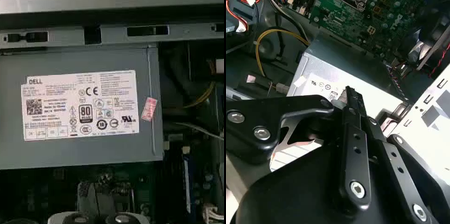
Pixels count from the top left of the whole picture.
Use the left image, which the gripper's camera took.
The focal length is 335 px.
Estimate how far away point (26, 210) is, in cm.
35.9
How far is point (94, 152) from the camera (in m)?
0.223
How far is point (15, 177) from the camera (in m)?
0.359
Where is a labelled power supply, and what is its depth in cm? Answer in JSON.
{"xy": [58, 104], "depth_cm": 22.3}
